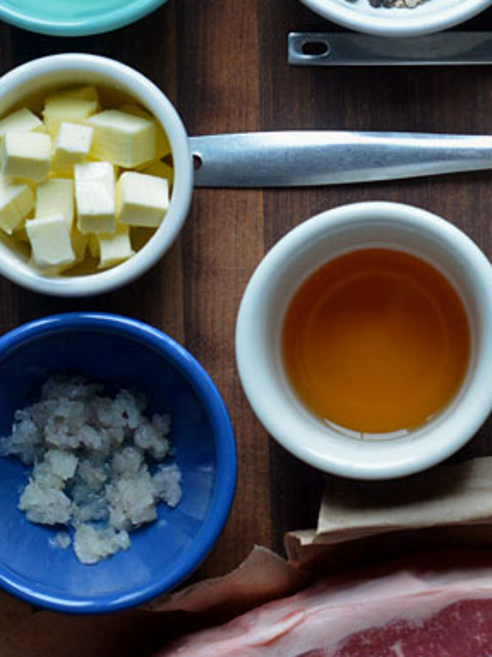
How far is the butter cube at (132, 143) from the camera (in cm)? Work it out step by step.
Endpoints: (91, 150), (167, 150)
True size ≈ 2.3 cm
Size in pixels = 167 − 91 = 76 px
Focal length ≈ 1500 px
Distance = focal length × true size / size in pixels = 1500 × 2.3 / 76 = 45.4 cm
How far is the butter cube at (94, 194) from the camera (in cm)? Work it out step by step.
Endpoints: (94, 161), (94, 235)
True size ≈ 2.2 cm
Size in pixels = 235 − 161 = 74 px
Distance = focal length × true size / size in pixels = 1500 × 2.2 / 74 = 44.6 cm
